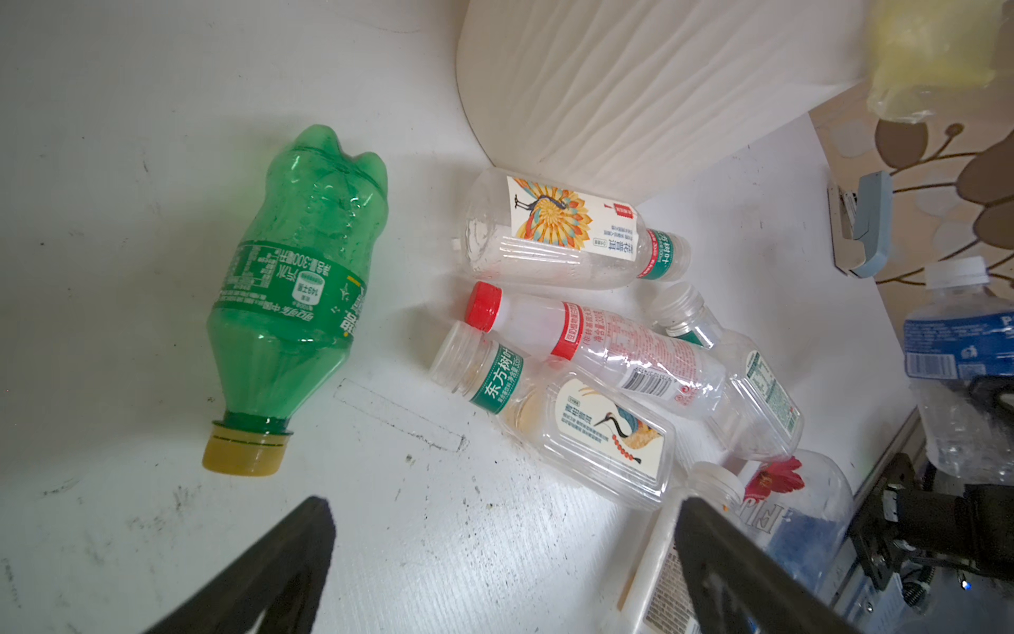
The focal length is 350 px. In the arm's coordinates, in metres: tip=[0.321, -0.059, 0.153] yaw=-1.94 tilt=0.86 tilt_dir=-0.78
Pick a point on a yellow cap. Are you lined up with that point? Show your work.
Yellow cap: pixel (237, 452)
Spot straight below the gripper: (403, 472)
Offset right in the picture ≈ -0.079 m
Offset up in the picture ≈ 0.015 m
Picture right, in the arm's axes = (cos(yaw), sin(yaw)) = (cos(-1.94), sin(-1.94)) = (-0.361, -0.933)
Picture up, in the arm's axes = (-sin(yaw), cos(yaw)) = (0.933, -0.361)
Move = offset right × picture right + offset up × picture up = -0.079 × (-0.361, -0.933) + 0.015 × (0.933, -0.361) = (0.043, 0.068) m
New position = tip + move = (0.321, -0.059) + (0.043, 0.068) = (0.364, 0.009) m
Distance to move = √(0.043² + 0.068²) = 0.080 m
Lined up (within 0.02 m)? 0.080 ≥ 0.02, so no
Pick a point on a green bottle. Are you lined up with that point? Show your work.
Green bottle: pixel (283, 318)
Spot straight below the gripper: (403, 472)
Offset right in the picture ≈ -0.069 m
Offset up in the picture ≈ 0.067 m
Picture right, in the arm's axes = (cos(yaw), sin(yaw)) = (cos(-1.94), sin(-1.94)) = (-0.361, -0.933)
Picture up, in the arm's axes = (-sin(yaw), cos(yaw)) = (0.933, -0.361)
Move = offset right × picture right + offset up × picture up = -0.069 × (-0.361, -0.933) + 0.067 × (0.933, -0.361) = (0.087, 0.040) m
New position = tip + move = (0.321, -0.059) + (0.087, 0.040) = (0.408, -0.019) m
Distance to move = √(0.087² + 0.040²) = 0.096 m
Lined up (within 0.02 m)? 0.096 ≥ 0.02, so no
